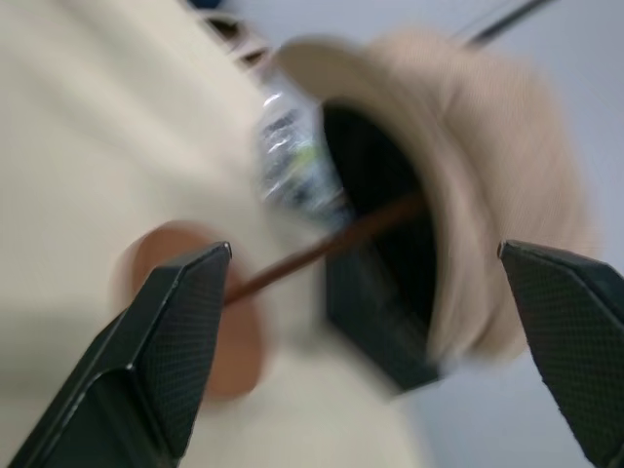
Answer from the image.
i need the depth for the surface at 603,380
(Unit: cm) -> 6.5 centimetres.
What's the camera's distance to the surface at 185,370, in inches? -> 2.8 inches.
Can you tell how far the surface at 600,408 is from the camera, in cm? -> 6.7 centimetres.
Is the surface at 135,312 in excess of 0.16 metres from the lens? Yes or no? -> No.
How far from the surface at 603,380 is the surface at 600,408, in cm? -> 0.5 centimetres.
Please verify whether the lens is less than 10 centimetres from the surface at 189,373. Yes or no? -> Yes.
